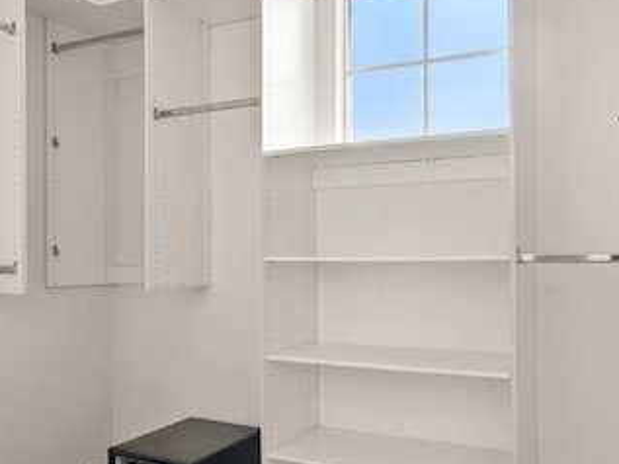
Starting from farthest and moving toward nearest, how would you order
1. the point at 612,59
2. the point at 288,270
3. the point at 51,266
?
the point at 51,266
the point at 288,270
the point at 612,59

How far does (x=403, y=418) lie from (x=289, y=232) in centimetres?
88

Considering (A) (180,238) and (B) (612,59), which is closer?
(B) (612,59)

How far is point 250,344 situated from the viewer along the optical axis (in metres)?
2.91

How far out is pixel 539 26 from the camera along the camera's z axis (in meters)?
2.21

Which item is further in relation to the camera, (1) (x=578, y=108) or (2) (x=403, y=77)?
(2) (x=403, y=77)

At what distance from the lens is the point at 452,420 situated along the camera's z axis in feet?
7.69

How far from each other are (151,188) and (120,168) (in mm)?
634

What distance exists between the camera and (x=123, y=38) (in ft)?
10.8

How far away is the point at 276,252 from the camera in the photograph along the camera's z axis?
2.46 meters

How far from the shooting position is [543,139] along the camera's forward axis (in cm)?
219

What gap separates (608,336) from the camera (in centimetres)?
205

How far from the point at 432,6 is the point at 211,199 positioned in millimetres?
1332

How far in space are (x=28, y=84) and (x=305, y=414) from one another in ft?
6.40

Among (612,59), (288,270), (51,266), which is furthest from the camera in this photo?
(51,266)

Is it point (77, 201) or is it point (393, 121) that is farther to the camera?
point (77, 201)

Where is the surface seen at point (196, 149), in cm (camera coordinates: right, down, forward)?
(-51, -38, 301)

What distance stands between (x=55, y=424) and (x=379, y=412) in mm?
1588

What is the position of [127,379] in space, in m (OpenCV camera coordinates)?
(-0.91, 0.76, 3.31)

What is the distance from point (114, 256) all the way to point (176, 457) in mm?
1243

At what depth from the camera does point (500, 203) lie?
7.38ft

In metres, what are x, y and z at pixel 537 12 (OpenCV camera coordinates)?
(0.84, -0.80, 2.20)

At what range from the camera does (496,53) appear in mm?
2372
